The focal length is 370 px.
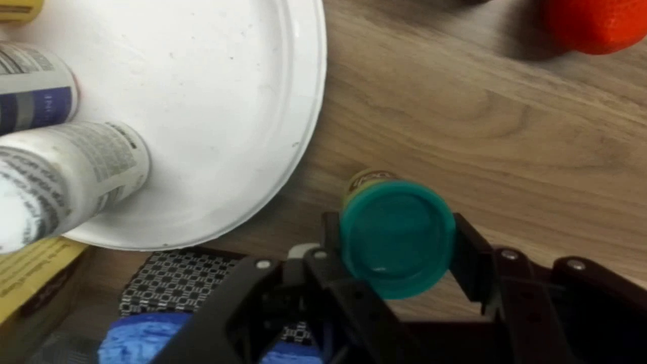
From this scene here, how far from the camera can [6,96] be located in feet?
0.511

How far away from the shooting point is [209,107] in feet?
0.679

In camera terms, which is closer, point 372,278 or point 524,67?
point 372,278

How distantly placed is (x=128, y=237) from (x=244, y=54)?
12.4 centimetres

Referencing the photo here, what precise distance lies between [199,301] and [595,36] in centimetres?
22.4

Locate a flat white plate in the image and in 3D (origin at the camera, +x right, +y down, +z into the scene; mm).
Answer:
[222,127], at (-58, -33, 211)

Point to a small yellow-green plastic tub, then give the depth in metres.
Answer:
(397,247), 0.157 metres

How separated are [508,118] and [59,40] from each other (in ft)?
0.813

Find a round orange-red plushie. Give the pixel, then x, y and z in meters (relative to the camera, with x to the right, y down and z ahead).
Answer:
(599, 23), at (0.121, -0.071, 0.164)

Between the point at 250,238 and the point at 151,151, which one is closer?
the point at 151,151

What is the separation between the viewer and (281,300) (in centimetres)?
11.4

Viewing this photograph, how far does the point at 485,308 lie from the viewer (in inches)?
4.94

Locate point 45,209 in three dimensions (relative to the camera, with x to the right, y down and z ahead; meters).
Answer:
(-0.104, 0.009, 0.138)

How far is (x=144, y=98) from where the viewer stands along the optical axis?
20.6cm

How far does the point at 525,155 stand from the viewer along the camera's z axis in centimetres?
22.1

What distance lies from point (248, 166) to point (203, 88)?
0.050 metres

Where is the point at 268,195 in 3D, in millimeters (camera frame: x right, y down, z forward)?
(-31, 6, 202)

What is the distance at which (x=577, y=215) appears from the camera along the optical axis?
0.234 meters

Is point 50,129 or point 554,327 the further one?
point 50,129

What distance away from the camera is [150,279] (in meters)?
0.194
